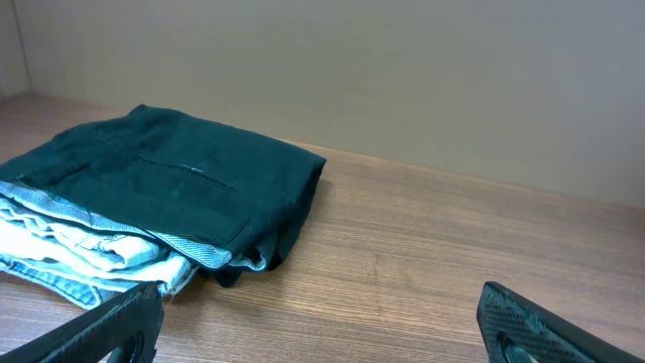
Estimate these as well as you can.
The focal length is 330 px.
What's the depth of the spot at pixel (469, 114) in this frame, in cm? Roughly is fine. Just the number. 58
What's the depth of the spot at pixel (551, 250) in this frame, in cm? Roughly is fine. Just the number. 47
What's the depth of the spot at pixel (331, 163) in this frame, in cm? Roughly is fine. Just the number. 57
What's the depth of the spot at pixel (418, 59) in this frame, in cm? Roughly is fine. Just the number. 54
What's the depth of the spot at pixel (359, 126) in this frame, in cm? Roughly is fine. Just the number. 61
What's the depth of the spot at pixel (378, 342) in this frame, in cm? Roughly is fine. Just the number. 29
